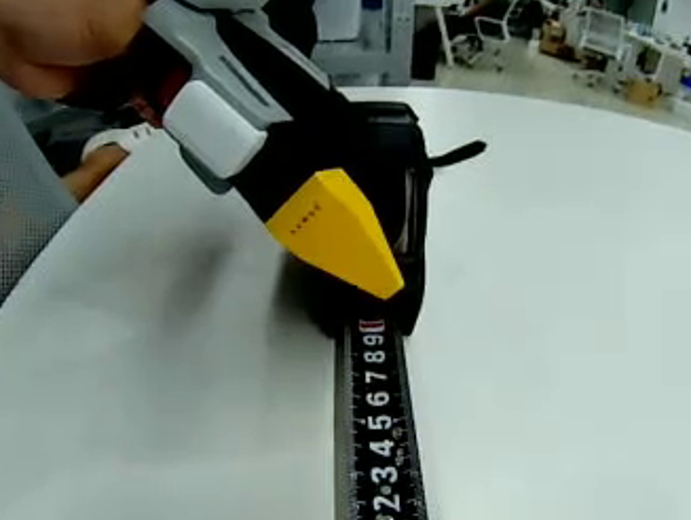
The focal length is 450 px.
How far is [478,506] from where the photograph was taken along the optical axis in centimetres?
12.8

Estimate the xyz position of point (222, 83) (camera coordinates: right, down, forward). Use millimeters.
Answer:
(-41, -58, 135)

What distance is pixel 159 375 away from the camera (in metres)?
0.18

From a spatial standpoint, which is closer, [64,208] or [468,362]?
[468,362]

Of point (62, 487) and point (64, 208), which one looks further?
point (64, 208)

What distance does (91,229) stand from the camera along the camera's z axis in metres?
0.29

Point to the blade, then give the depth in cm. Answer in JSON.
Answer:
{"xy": [375, 436], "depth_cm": 13.0}

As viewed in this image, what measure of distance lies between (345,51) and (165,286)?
3.116 ft

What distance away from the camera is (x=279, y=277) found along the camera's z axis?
231 mm

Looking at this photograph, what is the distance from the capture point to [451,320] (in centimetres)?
20.1

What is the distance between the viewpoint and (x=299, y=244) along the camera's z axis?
0.15 m

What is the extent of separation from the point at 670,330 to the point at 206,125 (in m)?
0.23

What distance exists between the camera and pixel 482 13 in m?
3.87

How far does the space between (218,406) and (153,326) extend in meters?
0.06

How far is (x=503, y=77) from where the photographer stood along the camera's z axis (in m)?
3.69

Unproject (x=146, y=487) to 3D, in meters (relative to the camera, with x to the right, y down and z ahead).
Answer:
(-0.075, 0.079, 0.136)

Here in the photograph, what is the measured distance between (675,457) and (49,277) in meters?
0.35

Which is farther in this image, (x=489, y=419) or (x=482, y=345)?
(x=482, y=345)
